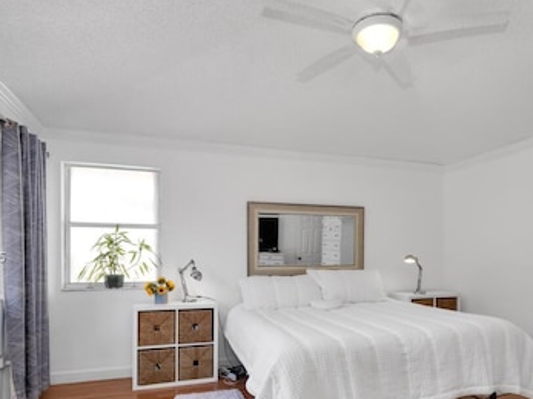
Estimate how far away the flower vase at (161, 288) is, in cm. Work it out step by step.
Opposite edges: (143, 288), (175, 288)
Physical size ≈ 29.6 cm
Size in the image = 175 − 143 = 32 px
Focal length ≈ 400 px
Depth = focal length × physical size ÷ size in the image = 400 × 29.6 ÷ 32 = 370.0 cm
